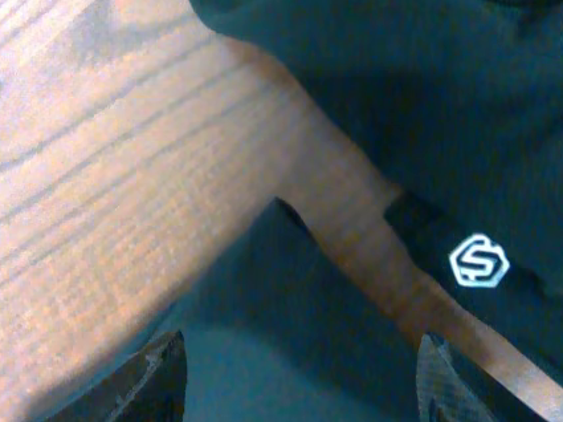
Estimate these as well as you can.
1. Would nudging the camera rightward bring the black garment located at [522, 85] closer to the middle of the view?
Yes
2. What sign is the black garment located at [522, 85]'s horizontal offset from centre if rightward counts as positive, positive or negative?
Positive
